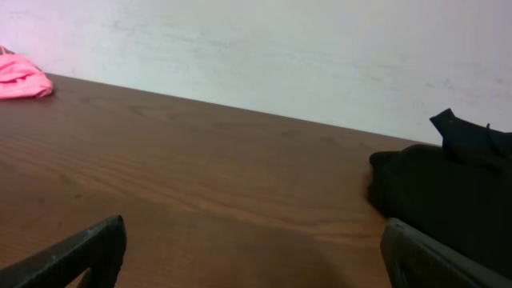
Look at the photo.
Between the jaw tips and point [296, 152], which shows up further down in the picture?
The jaw tips
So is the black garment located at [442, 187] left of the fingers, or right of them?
Right
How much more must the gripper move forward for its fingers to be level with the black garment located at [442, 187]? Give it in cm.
17.1 centimeters
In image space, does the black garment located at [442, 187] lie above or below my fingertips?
Above
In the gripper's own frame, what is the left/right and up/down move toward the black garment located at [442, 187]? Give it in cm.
21.0 centimeters right, then 9.4 centimeters down
